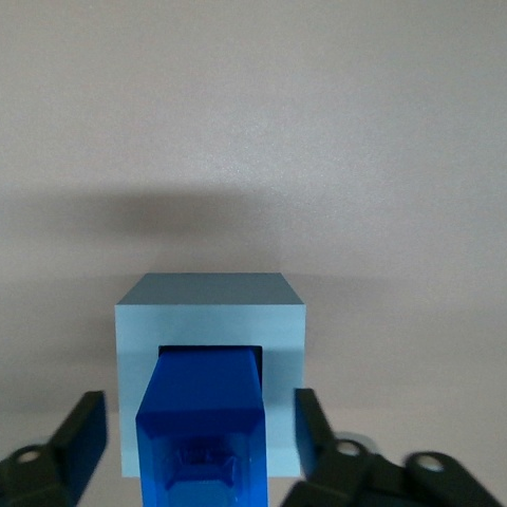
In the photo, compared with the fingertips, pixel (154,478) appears lower.
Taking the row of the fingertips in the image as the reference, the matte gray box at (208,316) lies above it.
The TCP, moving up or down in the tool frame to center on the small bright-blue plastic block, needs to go 0.4 cm down.
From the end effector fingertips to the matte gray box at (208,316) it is 4.5 cm.
